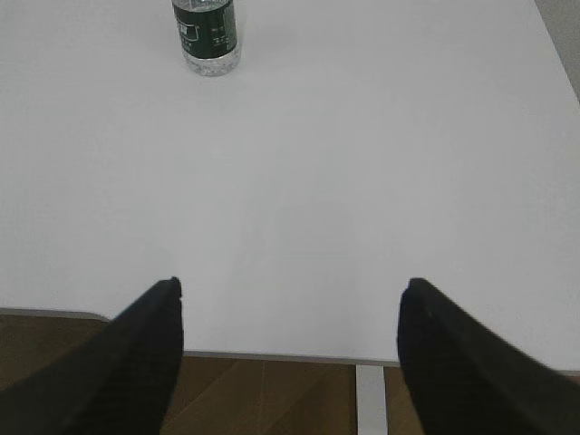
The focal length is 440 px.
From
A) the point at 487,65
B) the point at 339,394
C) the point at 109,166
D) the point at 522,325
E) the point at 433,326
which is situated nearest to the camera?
the point at 433,326

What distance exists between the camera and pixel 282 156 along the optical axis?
42.2cm

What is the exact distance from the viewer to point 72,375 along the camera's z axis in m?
0.073

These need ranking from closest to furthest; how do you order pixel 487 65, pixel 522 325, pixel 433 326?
pixel 433 326
pixel 522 325
pixel 487 65

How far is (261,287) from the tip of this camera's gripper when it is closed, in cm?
23.5

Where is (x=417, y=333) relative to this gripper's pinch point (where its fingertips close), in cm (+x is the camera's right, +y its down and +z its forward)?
(3.1, 0.6, -1.6)

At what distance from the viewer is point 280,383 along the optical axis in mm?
1059

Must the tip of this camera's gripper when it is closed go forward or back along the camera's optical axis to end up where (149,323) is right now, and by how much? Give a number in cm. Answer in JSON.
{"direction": "back", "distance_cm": 2.8}

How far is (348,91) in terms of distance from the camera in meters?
0.471

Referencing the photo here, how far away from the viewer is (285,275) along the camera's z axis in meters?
0.358

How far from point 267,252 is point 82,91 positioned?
0.265 meters

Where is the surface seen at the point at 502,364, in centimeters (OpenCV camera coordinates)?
(3.7, 2.8, 7.8)

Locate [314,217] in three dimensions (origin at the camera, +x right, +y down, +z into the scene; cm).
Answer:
(1.9, 1.5, 38.6)

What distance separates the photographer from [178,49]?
49.9 cm

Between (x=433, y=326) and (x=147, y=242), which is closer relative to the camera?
(x=433, y=326)

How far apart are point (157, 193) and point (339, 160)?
6.68 inches

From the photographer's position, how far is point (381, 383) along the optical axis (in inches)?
40.02

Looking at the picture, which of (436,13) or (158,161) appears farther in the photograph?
(436,13)

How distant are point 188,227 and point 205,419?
80.4cm

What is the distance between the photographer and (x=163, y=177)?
406 millimetres

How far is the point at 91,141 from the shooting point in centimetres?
42.6

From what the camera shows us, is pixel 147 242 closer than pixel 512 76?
Yes

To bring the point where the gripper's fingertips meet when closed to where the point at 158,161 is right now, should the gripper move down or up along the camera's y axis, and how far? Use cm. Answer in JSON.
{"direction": "up", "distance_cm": 6.2}

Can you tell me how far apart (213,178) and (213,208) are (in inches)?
1.27

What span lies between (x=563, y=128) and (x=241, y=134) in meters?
0.322

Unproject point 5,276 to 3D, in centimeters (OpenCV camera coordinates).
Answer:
(-22.4, 5.9, 35.1)

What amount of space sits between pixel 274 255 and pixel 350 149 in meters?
0.134
